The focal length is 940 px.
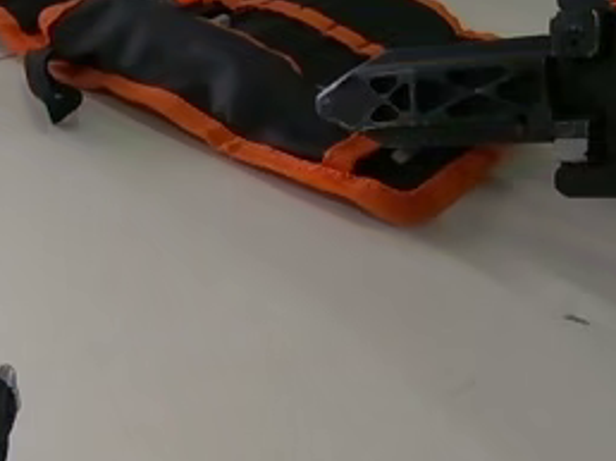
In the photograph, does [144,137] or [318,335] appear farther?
[144,137]

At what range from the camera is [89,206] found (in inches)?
11.13

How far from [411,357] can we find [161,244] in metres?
0.079

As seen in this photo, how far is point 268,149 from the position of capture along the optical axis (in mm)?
309

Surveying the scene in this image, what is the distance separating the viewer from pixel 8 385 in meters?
0.096

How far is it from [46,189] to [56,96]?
0.047 m

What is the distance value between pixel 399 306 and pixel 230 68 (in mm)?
110

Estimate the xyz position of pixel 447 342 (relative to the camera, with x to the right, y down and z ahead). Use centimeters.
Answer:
(3.7, 3.0, 25.2)

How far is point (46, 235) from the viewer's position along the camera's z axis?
267 mm

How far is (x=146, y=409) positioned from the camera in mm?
217

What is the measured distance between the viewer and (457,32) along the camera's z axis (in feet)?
1.336

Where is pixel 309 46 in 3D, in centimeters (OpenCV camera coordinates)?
(0.0, -6.8, 35.6)

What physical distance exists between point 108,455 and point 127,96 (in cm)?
16.5

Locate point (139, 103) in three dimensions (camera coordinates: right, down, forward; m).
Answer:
(-0.060, -0.045, 0.336)

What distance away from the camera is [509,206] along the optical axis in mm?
313

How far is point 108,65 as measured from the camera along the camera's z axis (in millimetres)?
339

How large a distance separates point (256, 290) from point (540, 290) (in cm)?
8.3

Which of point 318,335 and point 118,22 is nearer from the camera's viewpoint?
point 318,335

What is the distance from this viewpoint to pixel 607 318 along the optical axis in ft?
0.882

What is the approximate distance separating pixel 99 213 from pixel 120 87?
0.073m
